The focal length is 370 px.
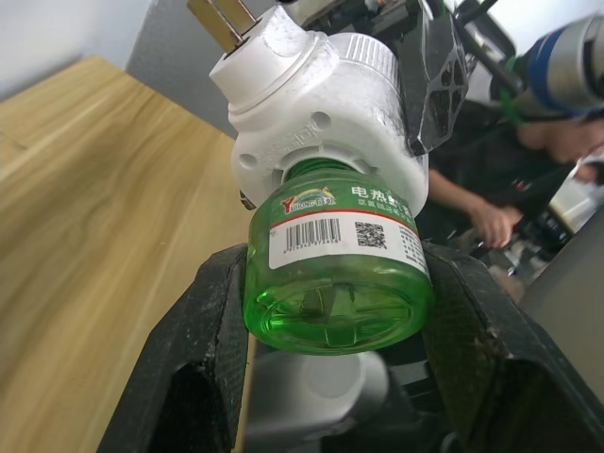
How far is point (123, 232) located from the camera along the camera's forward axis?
0.303 meters

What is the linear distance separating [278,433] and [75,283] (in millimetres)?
239

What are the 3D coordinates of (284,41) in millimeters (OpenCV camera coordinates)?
(-5, -47, 96)

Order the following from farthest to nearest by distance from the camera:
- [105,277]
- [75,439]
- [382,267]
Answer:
[105,277]
[75,439]
[382,267]

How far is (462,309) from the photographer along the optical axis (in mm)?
67

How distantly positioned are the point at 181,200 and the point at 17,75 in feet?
0.601

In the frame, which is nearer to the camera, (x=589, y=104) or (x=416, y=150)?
(x=416, y=150)

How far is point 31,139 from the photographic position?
1.028ft

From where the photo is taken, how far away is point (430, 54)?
0.352 feet

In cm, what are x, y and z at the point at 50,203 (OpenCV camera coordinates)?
(-19.2, -1.5, 28.1)

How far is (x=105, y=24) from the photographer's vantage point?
462mm

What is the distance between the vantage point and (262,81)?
3.83 inches

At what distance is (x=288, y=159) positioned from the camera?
109 millimetres

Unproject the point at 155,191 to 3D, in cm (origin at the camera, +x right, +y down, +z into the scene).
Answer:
(-14.1, -3.1, 35.8)

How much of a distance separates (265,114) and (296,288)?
0.169 feet

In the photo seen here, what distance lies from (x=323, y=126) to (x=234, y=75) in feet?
0.088

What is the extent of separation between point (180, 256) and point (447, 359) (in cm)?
28.3

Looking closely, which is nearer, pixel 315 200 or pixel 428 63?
pixel 315 200

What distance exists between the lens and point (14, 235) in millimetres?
250

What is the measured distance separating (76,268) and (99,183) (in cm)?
9.3

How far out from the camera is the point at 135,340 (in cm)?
25.0

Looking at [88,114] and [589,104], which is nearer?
[589,104]

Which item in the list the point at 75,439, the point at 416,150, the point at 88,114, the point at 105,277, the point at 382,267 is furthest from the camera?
the point at 88,114
